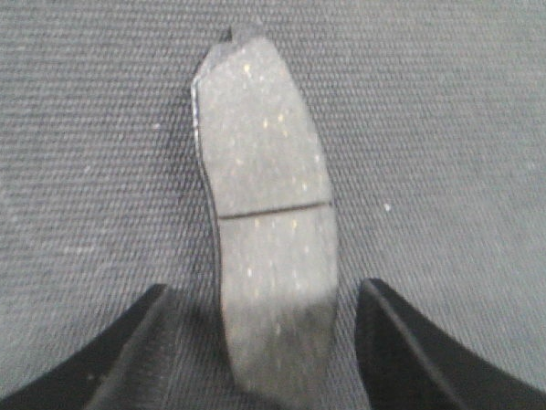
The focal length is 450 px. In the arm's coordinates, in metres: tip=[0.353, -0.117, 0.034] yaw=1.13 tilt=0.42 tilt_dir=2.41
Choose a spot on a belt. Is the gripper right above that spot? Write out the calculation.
Belt: at (460, 137)
Where the gripper would land: (257, 297)
Error right in the picture ≈ 0.075 m
Error up in the picture ≈ 0.054 m
Picture right, in the arm's axes = (cos(yaw), sin(yaw)) = (cos(1.13), sin(1.13)) = (0.427, 0.904)
Picture up, in the arm's axes = (-sin(yaw), cos(yaw)) = (-0.904, 0.427)
Move = error right · picture right + error up · picture up = 0.075 · (0.427, 0.904) + 0.054 · (-0.904, 0.427) = (-0.017, 0.091) m
Goal = tip + move = (0.353, -0.117) + (-0.017, 0.091) = (0.336, -0.026) m
Distance to move = √((-0.017)² + 0.091²) = 0.093 m
Lined up (within 0.02 m)? 0.093 ≥ 0.02, so no
